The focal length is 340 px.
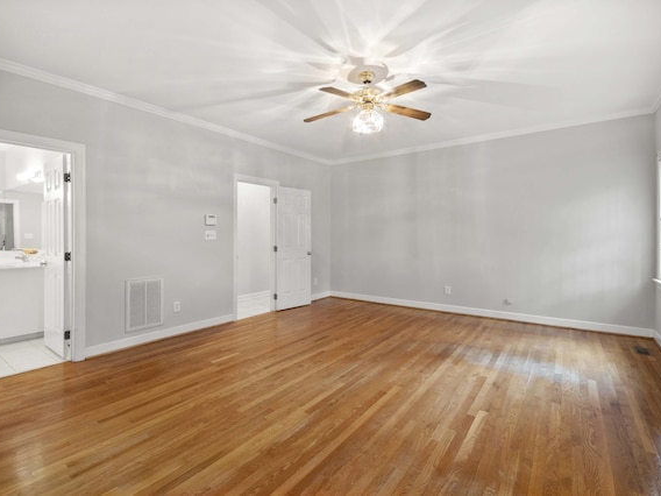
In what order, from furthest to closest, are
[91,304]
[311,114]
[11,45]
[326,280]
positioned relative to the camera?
[326,280], [311,114], [91,304], [11,45]

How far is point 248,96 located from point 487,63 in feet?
8.11

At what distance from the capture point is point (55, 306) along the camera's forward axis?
3776 mm

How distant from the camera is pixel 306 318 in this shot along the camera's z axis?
5519 millimetres

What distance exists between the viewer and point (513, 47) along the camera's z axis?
2.92 meters

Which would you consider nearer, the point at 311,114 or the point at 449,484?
the point at 449,484

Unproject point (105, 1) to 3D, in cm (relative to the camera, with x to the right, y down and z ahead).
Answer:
(-154, -168, 231)

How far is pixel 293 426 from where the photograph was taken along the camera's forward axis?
7.79 feet

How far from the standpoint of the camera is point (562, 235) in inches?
196

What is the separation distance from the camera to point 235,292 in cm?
528

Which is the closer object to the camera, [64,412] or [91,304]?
[64,412]

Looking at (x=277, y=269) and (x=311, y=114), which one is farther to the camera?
(x=277, y=269)

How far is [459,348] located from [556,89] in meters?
3.09

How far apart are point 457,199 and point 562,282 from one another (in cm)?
196

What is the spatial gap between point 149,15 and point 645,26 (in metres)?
3.71

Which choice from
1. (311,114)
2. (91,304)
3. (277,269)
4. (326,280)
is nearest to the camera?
(91,304)

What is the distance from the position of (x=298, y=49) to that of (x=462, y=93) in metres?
1.99

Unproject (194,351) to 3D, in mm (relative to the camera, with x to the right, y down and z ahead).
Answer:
(-1558, 1181, 3890)

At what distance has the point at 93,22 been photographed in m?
2.52

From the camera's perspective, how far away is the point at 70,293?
11.7 ft

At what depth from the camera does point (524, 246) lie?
5.29 meters

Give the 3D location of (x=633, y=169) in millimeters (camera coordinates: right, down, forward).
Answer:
(3941, -1023, 4560)

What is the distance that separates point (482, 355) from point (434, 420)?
5.49ft
